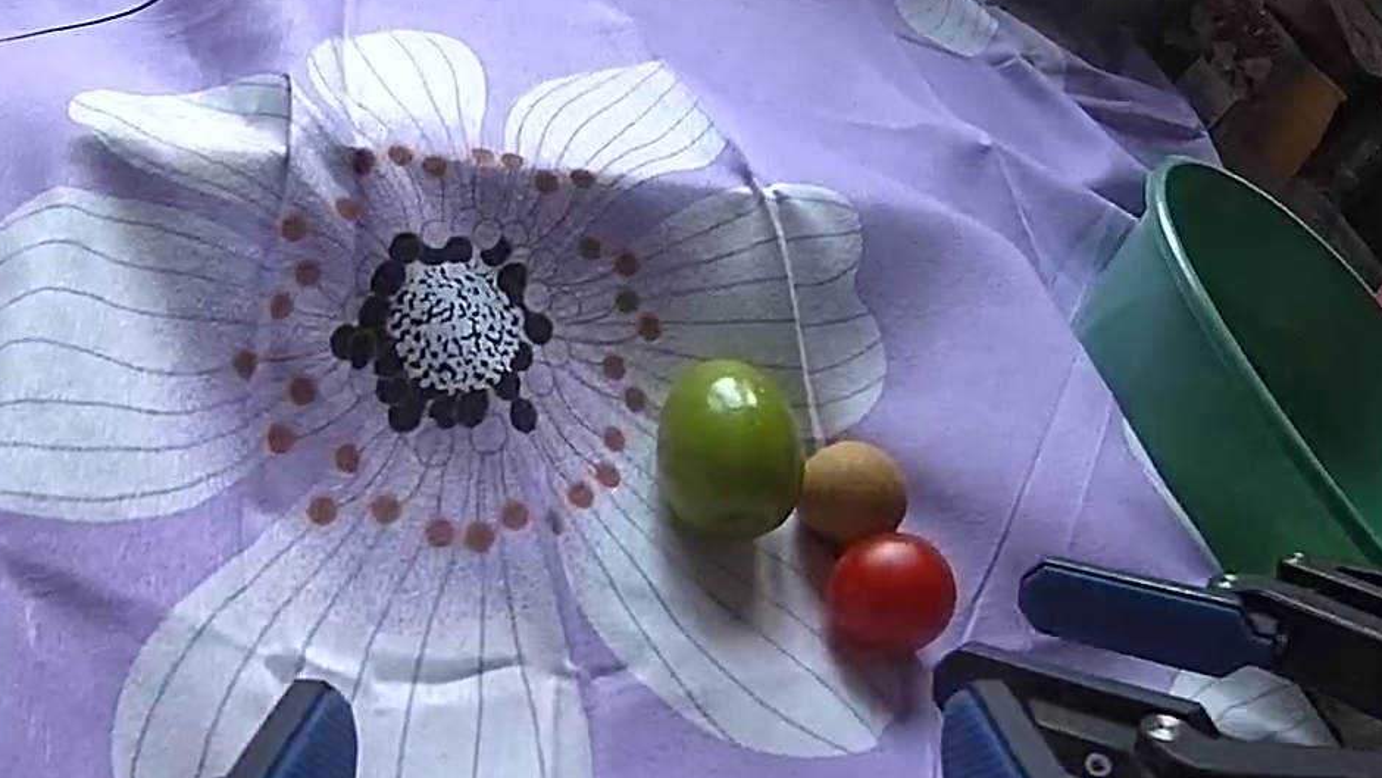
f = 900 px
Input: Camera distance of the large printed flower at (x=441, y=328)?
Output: roughly 18.8 cm
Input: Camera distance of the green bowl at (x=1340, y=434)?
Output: roughly 31.2 cm
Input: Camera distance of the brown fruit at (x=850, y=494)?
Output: roughly 20.3 cm
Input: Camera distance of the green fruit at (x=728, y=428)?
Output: roughly 18.8 cm
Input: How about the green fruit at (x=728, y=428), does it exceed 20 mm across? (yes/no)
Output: yes
